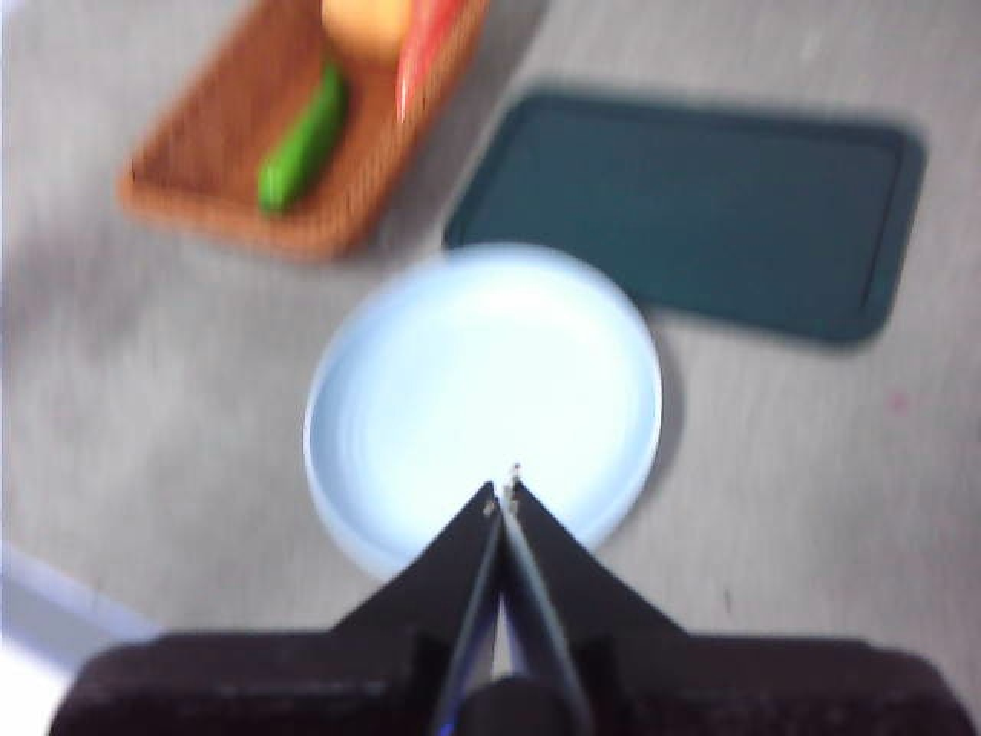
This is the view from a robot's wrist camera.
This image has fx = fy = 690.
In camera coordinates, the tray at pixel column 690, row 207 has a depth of 42.7 centimeters.
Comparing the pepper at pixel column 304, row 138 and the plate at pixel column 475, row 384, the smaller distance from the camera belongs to the plate.
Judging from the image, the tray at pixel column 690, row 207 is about 26.7 centimeters long.
